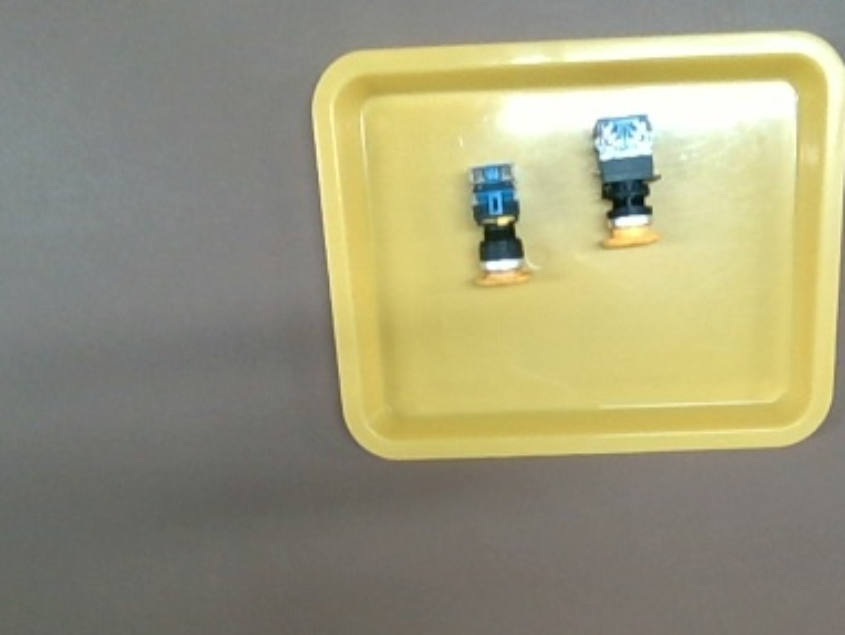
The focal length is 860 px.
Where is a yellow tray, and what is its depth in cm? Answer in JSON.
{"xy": [368, 253], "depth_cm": 57.5}
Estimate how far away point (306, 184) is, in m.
0.568
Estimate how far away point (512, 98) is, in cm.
55.2
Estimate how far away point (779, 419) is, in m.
0.587
